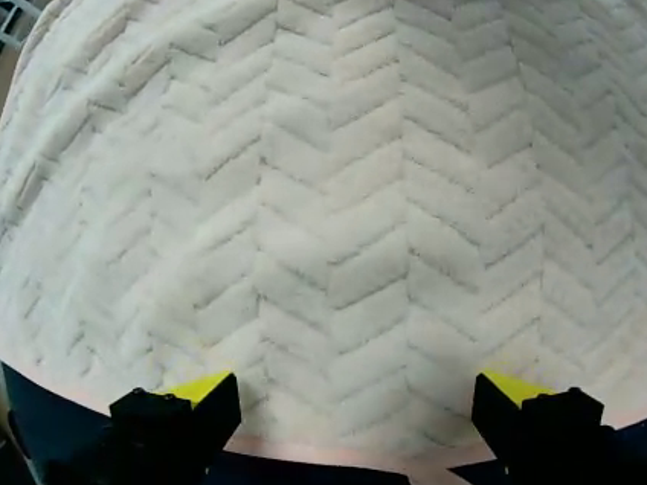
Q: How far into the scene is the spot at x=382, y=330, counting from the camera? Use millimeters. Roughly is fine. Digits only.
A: 107
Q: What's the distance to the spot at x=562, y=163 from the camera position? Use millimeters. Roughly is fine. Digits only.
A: 98
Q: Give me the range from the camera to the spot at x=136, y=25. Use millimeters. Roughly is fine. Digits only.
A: 127
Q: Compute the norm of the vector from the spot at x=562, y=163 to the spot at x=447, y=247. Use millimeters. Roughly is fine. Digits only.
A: 60
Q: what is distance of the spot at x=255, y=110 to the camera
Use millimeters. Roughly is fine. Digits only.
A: 115
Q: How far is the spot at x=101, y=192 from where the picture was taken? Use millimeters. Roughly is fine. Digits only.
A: 123
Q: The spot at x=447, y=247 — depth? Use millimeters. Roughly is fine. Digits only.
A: 105
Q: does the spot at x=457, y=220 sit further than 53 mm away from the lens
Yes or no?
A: yes
